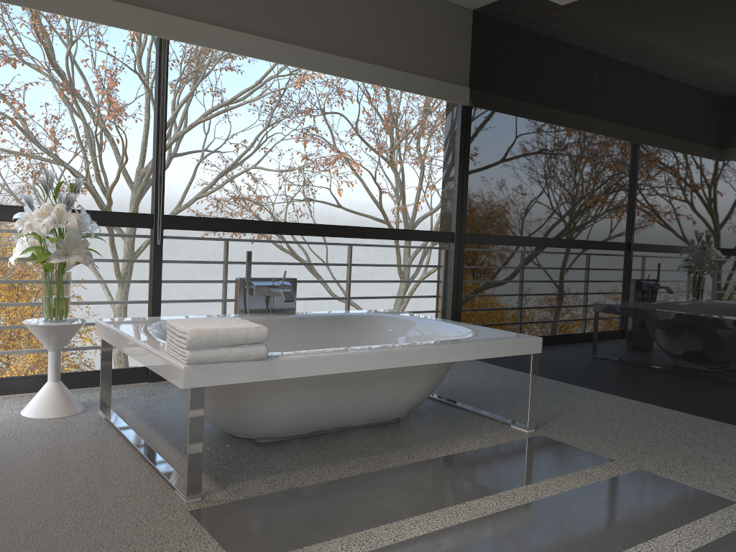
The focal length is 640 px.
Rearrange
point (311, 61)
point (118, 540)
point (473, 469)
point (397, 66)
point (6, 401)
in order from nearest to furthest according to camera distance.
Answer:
point (118, 540), point (473, 469), point (6, 401), point (311, 61), point (397, 66)

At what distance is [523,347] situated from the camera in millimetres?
3309

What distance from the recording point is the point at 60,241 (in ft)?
10.5

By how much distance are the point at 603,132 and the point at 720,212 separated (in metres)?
1.00

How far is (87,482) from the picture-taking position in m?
2.45

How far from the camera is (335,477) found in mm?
2617

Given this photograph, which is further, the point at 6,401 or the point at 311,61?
the point at 311,61

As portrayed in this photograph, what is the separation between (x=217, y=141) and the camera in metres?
5.92

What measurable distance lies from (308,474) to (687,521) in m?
1.45

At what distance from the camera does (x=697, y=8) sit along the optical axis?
391 cm

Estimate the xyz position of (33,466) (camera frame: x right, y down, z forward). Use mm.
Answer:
(-1360, 799, 2591)

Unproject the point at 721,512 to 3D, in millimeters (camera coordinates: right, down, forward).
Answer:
(1358, 930, 2445)

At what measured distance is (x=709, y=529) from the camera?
229 cm

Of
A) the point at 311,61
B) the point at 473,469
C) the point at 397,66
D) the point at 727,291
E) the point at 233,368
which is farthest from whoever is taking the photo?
the point at 397,66

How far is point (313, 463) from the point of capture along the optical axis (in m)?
2.77

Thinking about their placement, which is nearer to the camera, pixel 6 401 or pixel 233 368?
pixel 233 368

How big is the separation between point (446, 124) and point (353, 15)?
5600mm

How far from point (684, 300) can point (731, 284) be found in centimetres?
30

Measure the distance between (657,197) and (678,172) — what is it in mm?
203

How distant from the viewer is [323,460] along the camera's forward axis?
281cm

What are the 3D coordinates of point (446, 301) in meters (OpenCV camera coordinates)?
(1.19, 0.48, 9.66)

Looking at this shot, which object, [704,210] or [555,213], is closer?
[704,210]

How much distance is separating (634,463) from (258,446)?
1.75 m
